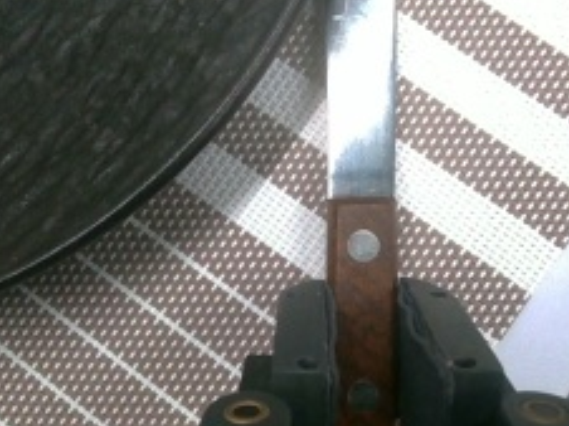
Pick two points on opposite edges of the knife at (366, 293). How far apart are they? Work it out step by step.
Actual size: about 1.0 cm
Edge pixels: (333, 293), (394, 293)
Size in the image = 394 - 333 = 61 px
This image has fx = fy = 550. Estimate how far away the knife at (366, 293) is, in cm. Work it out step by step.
Depth = focal length * actual size / size in the image = 550 * 1.0 / 61 = 9.0 cm
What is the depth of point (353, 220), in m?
0.093
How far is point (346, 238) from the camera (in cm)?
9.3
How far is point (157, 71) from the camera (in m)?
0.098
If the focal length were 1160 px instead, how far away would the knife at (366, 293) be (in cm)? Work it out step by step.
Depth = focal length * actual size / size in the image = 1160 * 1.0 / 61 = 19.0 cm
